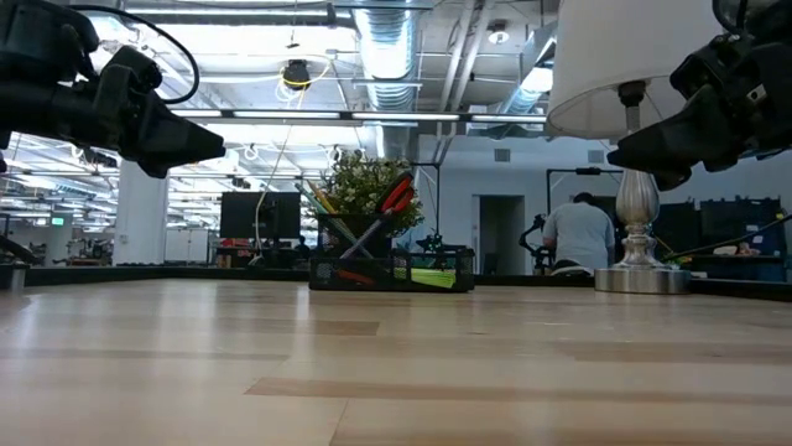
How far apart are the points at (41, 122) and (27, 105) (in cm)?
1.7
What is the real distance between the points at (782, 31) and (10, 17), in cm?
73.6
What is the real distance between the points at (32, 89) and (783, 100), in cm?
63.6
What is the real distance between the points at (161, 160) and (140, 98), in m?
0.083
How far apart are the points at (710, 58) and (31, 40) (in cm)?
64.4
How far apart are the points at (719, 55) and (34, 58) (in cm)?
64.9
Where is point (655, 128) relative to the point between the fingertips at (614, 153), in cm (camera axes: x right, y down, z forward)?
2.3, -1.8, -2.5
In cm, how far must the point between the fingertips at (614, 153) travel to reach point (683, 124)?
5.7
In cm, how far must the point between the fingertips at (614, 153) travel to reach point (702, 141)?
6.7
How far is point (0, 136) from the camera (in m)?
0.403
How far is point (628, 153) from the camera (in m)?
0.365
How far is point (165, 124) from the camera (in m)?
0.423
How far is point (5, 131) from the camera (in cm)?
40.9
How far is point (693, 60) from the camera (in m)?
0.377
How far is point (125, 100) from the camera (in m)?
0.360
